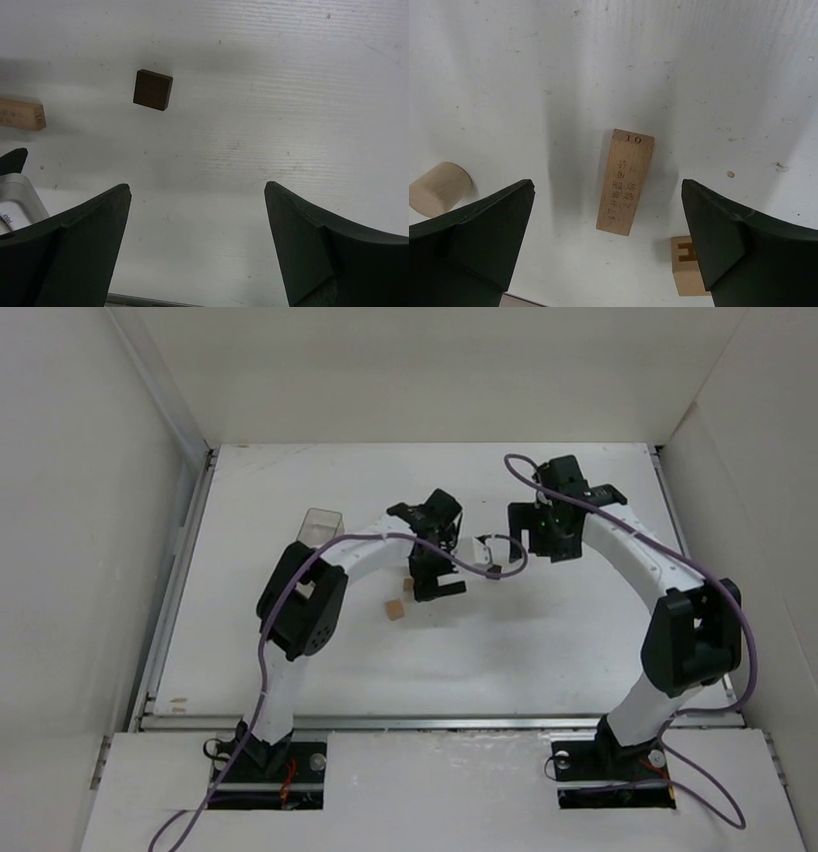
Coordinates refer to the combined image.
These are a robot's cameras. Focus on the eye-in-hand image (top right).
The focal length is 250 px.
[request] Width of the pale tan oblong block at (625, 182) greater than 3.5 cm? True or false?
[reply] false
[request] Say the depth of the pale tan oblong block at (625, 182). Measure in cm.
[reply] Looks like 15.3 cm.
